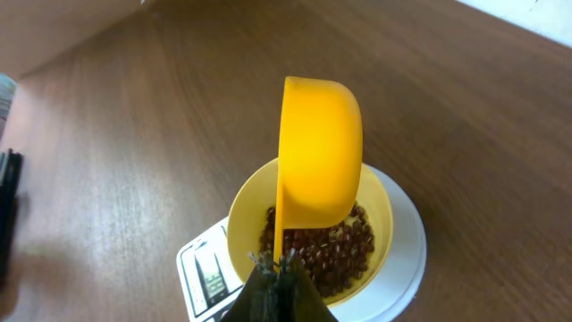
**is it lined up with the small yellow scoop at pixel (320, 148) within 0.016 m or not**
no

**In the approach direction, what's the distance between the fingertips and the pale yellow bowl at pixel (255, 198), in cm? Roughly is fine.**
Approximately 14 cm.

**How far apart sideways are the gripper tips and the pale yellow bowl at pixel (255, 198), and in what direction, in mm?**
Roughly 24 mm left for the pale yellow bowl at pixel (255, 198).

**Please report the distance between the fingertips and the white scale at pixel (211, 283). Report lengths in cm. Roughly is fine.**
20 cm in a straight line.

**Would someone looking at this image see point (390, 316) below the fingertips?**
Yes.

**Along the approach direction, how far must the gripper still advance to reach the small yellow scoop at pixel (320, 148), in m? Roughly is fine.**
The small yellow scoop at pixel (320, 148) is 0.02 m ahead.

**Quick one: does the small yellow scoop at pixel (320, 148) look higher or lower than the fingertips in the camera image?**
In the camera image, the small yellow scoop at pixel (320, 148) appears higher than the fingertips.

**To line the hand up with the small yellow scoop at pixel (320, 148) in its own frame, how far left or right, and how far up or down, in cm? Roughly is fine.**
Aligning the claw with the small yellow scoop at pixel (320, 148) in the gripper's own frame takes 1 cm right and 3 cm up.

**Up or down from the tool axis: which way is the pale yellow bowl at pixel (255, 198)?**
To aim directly at the pale yellow bowl at pixel (255, 198), the end effector must shift, in its own frame, down.

